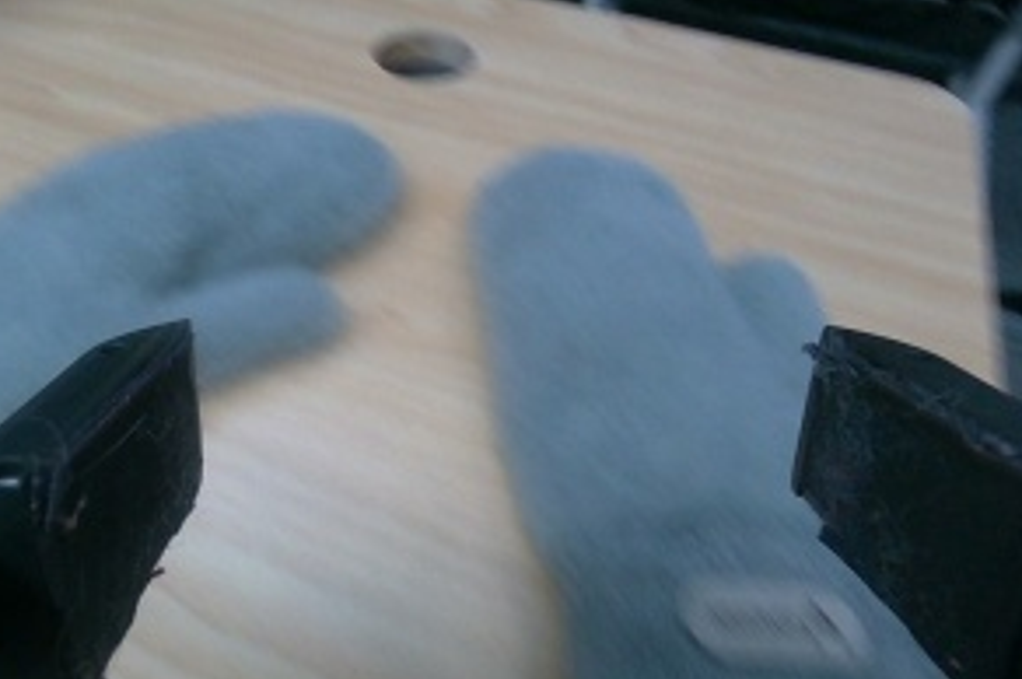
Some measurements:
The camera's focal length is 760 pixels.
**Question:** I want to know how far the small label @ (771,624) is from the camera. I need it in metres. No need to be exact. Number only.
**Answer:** 0.16

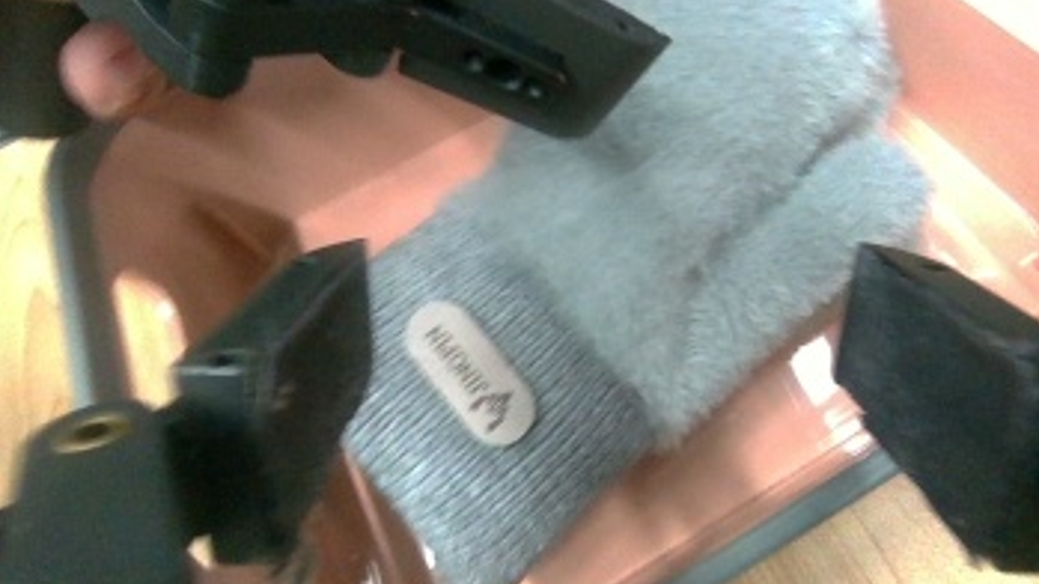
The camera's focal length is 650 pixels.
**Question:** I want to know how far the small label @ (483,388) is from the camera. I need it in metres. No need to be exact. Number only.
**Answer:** 0.15

